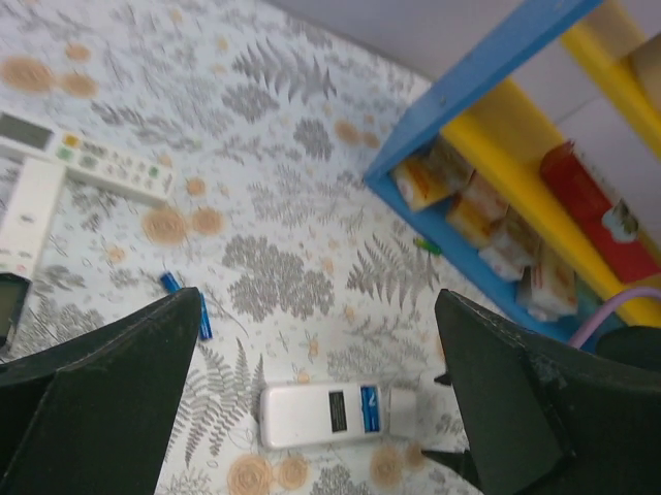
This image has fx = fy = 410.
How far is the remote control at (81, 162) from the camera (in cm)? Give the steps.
Actual span ≈ 3.7 cm
Endpoints: (76, 179), (89, 139)
Span in the image = √((89 - 76)² + (179 - 139)²) = 42 px
Distance from the camera = focal length · actual span / span in the image = 410 · 3.7 / 42 = 36.1 cm
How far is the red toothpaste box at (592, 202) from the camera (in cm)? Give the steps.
Actual span ≈ 19.1 cm
Endpoints: (552, 150), (648, 275)
Span in the image = √((648 - 552)² + (275 - 150)²) = 158 px
Distance from the camera = focal length · actual span / span in the image = 410 · 19.1 / 158 = 49.6 cm
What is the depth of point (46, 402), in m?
0.07
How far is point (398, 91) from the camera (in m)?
0.65
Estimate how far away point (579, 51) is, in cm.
32.7
